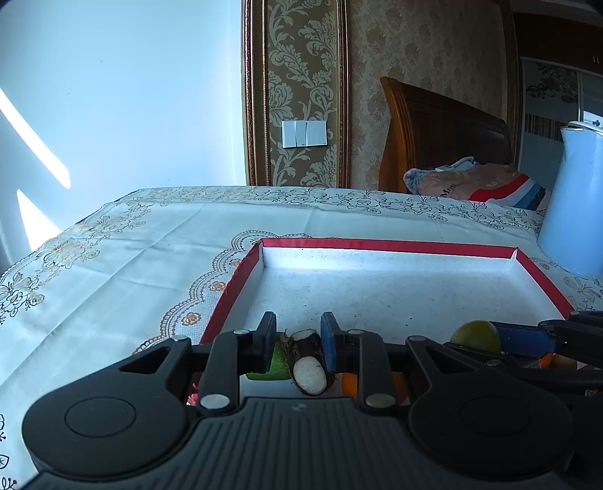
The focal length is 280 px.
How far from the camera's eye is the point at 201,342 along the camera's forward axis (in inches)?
6.64

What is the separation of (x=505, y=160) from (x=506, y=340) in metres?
2.600

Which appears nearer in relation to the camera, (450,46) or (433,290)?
(433,290)

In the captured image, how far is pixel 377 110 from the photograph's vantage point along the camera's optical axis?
3.586 ft

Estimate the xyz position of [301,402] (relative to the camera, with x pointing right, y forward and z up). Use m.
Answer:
(0.001, 0.060, -0.036)

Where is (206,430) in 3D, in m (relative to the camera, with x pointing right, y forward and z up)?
(-0.020, 0.049, -0.038)

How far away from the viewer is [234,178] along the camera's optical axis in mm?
861

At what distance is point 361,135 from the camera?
3.587 ft

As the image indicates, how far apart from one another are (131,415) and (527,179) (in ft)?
6.945

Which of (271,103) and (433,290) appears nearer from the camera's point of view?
(433,290)

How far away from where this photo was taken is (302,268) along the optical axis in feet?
0.995

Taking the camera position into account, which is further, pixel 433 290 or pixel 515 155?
pixel 515 155

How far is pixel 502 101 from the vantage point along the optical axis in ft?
6.035

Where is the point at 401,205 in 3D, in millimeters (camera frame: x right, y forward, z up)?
(198, 514, 88)

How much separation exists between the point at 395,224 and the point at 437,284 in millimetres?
170

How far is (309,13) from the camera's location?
2.338ft

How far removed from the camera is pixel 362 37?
90.7 cm

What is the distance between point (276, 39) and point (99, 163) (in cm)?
66.1

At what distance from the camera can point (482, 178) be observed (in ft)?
3.744

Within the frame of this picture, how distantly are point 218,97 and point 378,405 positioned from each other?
2.865 ft

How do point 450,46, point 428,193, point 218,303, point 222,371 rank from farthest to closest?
point 450,46 > point 428,193 > point 218,303 > point 222,371

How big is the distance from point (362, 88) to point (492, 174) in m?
0.843

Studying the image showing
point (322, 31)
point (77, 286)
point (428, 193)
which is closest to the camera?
point (77, 286)
